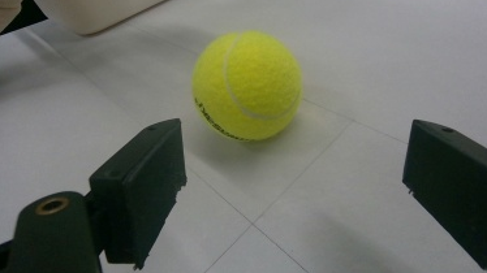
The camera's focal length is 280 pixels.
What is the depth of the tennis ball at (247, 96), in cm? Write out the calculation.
True size ≈ 5.9 cm
Opposite edges: (247, 31), (247, 139)
Size in pixels = 139 - 31 = 108 px
Distance from the camera = focal length × true size / size in pixels = 280 × 5.9 / 108 = 15.3 cm
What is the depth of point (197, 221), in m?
0.150
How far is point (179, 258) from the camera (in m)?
0.137
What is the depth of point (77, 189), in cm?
18.1
